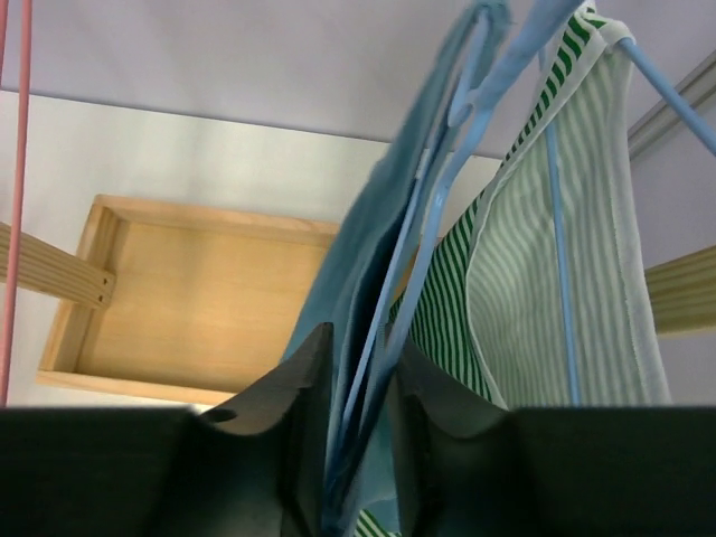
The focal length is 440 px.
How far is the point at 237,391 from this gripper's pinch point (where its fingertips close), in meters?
0.436

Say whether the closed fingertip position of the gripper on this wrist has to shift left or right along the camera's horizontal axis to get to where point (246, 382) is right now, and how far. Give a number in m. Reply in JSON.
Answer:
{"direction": "left", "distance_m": 0.142}

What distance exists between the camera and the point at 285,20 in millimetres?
473

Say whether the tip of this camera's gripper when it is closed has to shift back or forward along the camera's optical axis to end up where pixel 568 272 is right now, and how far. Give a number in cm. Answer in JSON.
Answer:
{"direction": "forward", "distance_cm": 8.9}

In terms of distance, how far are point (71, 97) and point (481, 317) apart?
687mm

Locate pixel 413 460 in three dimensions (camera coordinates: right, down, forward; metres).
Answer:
(0.010, 0.035, 0.082)

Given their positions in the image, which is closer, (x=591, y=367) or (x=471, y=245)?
(x=591, y=367)

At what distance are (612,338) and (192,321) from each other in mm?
490

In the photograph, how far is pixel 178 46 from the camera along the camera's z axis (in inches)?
20.69

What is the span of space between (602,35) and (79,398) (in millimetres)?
617

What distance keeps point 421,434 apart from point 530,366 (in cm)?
21.3

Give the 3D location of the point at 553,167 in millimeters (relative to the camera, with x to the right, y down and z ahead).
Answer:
(108, -60, 247)

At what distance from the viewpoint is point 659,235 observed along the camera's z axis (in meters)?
0.527

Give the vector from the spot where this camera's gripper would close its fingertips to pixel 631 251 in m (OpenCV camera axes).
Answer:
(0.121, -0.029, 0.044)

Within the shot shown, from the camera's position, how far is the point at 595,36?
203 millimetres

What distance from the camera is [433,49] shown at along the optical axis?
19.19 inches

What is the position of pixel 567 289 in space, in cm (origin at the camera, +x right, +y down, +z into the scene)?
(11.0, 0.9, 23.4)

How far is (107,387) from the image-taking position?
48.5 cm

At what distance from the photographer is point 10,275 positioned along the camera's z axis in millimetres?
386

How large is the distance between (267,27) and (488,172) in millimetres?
368

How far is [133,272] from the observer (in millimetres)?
572

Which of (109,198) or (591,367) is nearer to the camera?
(591,367)

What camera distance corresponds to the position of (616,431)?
3.3 cm

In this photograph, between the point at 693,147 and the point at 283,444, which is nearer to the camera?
the point at 283,444

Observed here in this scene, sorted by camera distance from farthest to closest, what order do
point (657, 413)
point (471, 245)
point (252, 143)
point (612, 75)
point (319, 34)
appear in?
point (252, 143), point (319, 34), point (471, 245), point (612, 75), point (657, 413)

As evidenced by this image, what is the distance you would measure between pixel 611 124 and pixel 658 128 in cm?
42.1

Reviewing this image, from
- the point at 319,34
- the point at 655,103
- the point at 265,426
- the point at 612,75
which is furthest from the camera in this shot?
the point at 655,103
